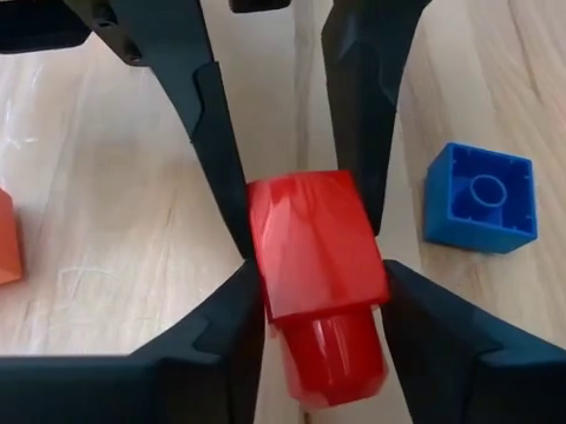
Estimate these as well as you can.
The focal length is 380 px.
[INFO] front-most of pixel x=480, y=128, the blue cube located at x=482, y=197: the blue cube located at x=482, y=197
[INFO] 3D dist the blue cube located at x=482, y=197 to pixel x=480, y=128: 1.9 in
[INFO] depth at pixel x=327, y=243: 3.8 in
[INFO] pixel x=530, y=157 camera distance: 6.6 in
